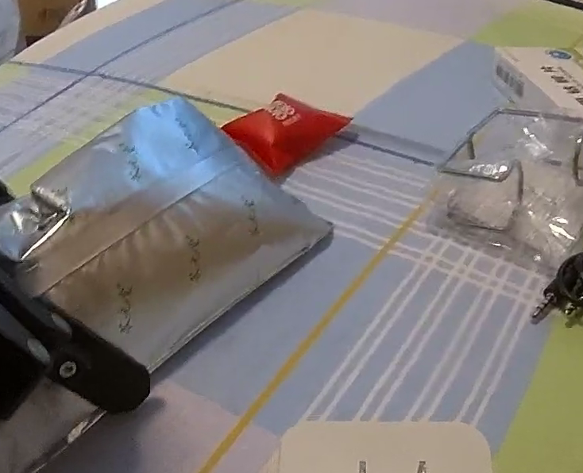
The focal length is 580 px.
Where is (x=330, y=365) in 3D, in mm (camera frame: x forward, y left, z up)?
(199, -13, -44)

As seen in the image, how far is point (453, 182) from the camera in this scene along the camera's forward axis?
25.8 centimetres

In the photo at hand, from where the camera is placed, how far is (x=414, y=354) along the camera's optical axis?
0.201 meters

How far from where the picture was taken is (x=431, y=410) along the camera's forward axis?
0.594ft

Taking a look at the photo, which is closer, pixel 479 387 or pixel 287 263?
pixel 479 387

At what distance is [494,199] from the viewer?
250mm

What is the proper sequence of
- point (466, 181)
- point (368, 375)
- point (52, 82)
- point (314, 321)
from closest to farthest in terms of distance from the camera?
1. point (368, 375)
2. point (314, 321)
3. point (466, 181)
4. point (52, 82)

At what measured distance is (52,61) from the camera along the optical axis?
0.464 metres

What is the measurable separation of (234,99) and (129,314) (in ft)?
0.690

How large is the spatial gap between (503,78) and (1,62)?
1.082m

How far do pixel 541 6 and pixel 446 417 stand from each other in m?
0.467

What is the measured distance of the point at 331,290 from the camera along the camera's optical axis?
0.750 feet

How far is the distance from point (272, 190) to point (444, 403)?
106 mm

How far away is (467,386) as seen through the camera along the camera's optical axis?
7.39 inches

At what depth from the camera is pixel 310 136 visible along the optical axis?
1.001 feet

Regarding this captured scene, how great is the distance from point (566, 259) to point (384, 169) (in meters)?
0.101

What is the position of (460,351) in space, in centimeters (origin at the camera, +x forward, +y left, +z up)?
(20.0, -5.9, -4.0)

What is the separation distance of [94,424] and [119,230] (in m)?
0.065

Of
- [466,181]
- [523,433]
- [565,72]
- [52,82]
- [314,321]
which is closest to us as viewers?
[523,433]

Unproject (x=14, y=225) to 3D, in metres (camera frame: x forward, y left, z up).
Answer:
(0.173, 0.087, 0.007)

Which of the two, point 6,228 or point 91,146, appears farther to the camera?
point 91,146

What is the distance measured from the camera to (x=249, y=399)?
0.190 metres
